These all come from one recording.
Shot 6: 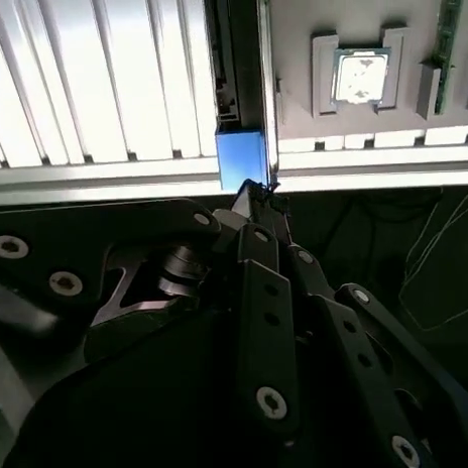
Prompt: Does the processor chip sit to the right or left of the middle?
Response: Right.

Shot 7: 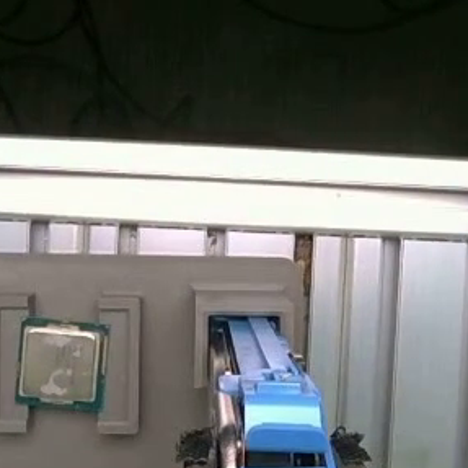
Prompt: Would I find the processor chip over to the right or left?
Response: Left.

